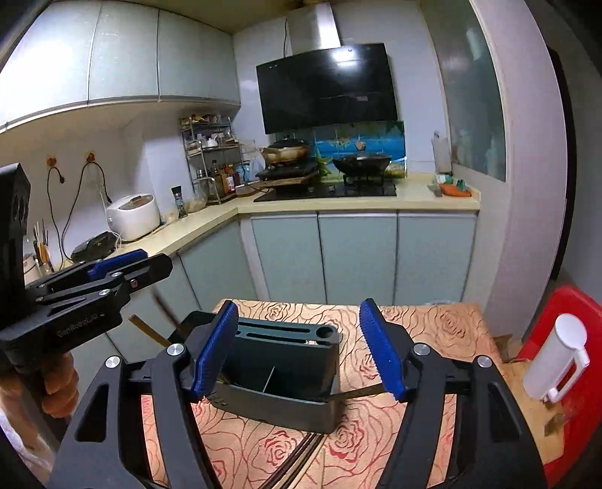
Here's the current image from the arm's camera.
What distance is there between the dark grey utensil holder at (301, 410) and the thin dark stick at (354, 393)? A rough figure will do. Reply in plain English.
In the real scene, the dark grey utensil holder at (301, 410) and the thin dark stick at (354, 393) are separated by 94 mm, point to point.

How far away from the viewer does the dark grey utensil holder at (301, 410) sit? A rough figure will do. Reply in plain English.
From where the picture was taken, the dark grey utensil holder at (301, 410) is about 219 mm away.

please estimate depth for the thin dark stick at (354, 393)
A rough figure will do. Reply in plain English.
Relative to the camera, the thin dark stick at (354, 393) sits at a depth of 166 mm.

Is the camera closer to the tablecloth at (433, 324) than to the surface at (449, 197)? True or false?
true

Please tell me the depth of the surface at (495, 277) as seen from the camera. A rough figure will do. Reply in plain English.
From where the picture was taken, the surface at (495, 277) is about 616 mm away.

Give me the range from the camera to the surface at (233, 126). A rough figure will do. Reply in plain English.
From the lens, the surface at (233, 126) is about 1555 mm away.

